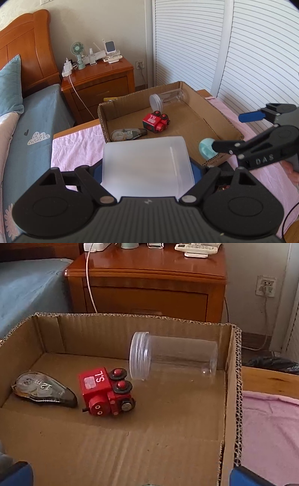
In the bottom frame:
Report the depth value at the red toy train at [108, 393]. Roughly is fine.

Around 29 centimetres.

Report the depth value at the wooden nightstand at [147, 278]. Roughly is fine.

Around 84 centimetres.

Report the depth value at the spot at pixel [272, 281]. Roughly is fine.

Around 117 centimetres.

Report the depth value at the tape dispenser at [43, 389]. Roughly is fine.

Around 32 centimetres.

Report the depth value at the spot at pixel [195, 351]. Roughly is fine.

Around 33 centimetres.

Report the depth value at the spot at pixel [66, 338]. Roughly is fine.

Around 38 centimetres.

